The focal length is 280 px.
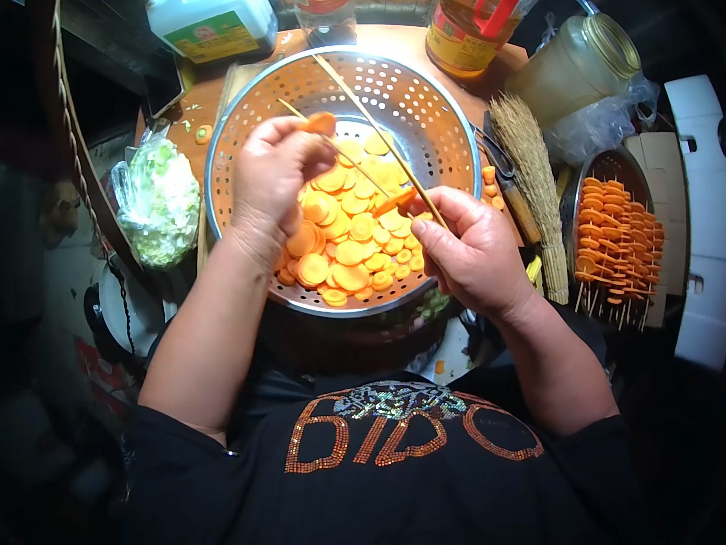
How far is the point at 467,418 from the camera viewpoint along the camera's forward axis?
214 millimetres

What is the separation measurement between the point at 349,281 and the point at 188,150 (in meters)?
0.363

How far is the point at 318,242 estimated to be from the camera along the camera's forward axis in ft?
1.228

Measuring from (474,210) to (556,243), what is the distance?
28.9 cm

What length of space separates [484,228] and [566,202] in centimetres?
33.7

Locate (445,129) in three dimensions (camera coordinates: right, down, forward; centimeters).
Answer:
(10.9, -18.4, 31.8)

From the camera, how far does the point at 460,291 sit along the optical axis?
0.648 feet

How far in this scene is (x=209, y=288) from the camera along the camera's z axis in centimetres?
20.0

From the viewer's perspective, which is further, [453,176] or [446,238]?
[453,176]

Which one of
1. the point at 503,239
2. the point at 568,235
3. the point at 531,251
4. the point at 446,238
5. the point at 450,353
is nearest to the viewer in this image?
the point at 503,239

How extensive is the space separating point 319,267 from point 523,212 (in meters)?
0.318

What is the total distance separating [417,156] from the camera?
1.235 ft

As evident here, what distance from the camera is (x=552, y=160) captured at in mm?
456

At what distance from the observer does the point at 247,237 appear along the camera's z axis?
206 mm

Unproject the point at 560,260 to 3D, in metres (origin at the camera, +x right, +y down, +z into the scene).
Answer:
(0.329, -0.016, 0.380)

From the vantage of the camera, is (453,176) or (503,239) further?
(453,176)

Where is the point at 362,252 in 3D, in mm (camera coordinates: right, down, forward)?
(0, -27, 375)

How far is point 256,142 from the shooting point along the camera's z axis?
0.222 metres

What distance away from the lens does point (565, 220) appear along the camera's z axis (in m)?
0.378

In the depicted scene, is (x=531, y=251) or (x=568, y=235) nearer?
(x=568, y=235)

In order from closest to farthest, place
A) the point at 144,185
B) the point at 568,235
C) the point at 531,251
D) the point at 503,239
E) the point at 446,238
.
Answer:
1. the point at 503,239
2. the point at 446,238
3. the point at 144,185
4. the point at 568,235
5. the point at 531,251

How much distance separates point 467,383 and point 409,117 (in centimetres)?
41.5

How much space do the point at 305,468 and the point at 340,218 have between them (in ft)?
1.021
